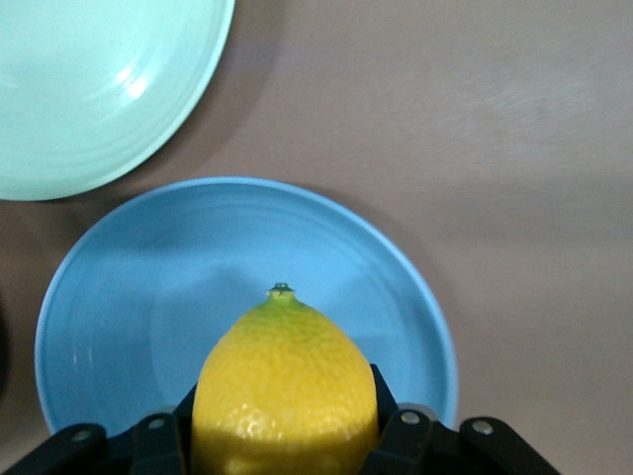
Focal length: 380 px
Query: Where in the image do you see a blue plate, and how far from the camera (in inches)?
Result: (149, 297), 8 inches
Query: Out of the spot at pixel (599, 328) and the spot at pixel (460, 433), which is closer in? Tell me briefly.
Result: The closer one is the spot at pixel (460, 433).
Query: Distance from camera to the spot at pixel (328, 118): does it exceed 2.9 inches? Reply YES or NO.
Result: YES
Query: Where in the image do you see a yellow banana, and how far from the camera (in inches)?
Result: There isn't a yellow banana in this view.
